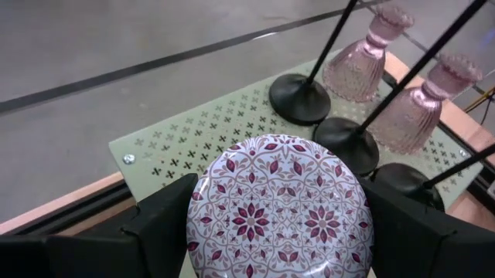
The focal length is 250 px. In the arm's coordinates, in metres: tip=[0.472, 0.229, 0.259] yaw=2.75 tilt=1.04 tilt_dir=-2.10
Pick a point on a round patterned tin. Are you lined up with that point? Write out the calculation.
Round patterned tin: at (280, 208)
Going straight down, the gripper lands at: (272, 184)
Offset right in the image ≈ -0.005 m (measured in the arm's xy plane; from this camera angle, the point appears right of the landing spot)
Offset up in the image ≈ -0.019 m
Image right, in the arm's axes = (cos(yaw), sin(yaw)) = (cos(2.75), sin(2.75)) = (-0.924, 0.382)
Image up, in the arm's axes = (-sin(yaw), cos(yaw)) = (-0.382, -0.924)
Move = offset right × image right + offset up × image up = -0.005 × (-0.924, 0.382) + (-0.019) × (-0.382, -0.924) = (0.012, 0.016) m
Target = tip + move = (0.472, 0.229) + (0.012, 0.016) = (0.484, 0.245) m
Length of the move = √(0.012² + 0.016²) = 0.02000 m
Lined up (within 0.02 m)? 0.02000 ≥ 0.02, so no
